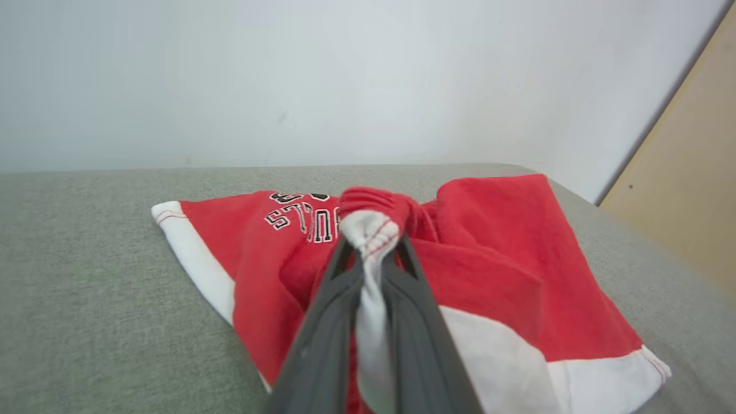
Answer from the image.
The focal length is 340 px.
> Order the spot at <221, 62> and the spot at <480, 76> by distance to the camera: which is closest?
spot at <221, 62>
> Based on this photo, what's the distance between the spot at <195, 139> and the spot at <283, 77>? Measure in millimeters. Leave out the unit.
145
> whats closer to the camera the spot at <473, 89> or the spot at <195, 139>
spot at <195, 139>
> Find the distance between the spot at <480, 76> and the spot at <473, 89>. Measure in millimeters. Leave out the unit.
26
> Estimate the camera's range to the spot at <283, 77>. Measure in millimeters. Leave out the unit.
470
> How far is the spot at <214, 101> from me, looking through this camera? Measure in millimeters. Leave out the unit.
439
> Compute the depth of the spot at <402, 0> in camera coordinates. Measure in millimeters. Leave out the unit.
493
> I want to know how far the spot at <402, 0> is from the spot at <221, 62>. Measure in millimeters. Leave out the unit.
270
